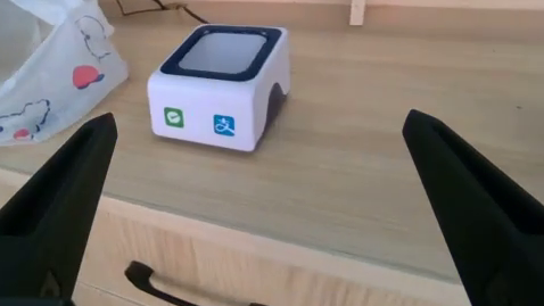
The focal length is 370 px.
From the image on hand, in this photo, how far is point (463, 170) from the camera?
0.323ft

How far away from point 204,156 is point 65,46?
0.647 feet

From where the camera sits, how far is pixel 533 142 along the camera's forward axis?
33.0cm

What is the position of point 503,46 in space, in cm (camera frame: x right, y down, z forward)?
(28.2, -13.2, 47.7)

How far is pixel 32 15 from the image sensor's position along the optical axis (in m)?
0.500

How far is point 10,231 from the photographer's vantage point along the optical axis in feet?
0.238

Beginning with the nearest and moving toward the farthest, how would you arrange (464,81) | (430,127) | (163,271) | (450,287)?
1. (430,127)
2. (450,287)
3. (163,271)
4. (464,81)

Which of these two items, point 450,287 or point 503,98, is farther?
point 503,98

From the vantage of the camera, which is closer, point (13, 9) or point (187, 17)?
point (13, 9)

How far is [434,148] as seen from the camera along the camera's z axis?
0.360 ft

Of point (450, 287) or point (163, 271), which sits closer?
point (450, 287)

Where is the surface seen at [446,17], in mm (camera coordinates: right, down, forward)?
(252, -198, 557)

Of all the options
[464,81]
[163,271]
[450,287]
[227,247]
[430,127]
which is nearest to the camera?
[430,127]

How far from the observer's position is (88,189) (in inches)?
3.72

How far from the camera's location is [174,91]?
301 mm

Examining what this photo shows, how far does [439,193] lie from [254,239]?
163 mm

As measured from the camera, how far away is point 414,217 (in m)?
0.264

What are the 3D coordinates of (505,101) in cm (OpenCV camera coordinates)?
(22.5, -5.0, 38.1)

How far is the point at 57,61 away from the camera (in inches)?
13.86

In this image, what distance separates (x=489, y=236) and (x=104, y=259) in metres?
0.363

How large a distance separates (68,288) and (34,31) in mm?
567

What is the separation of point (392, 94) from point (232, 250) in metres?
0.236

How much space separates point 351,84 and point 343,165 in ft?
0.459
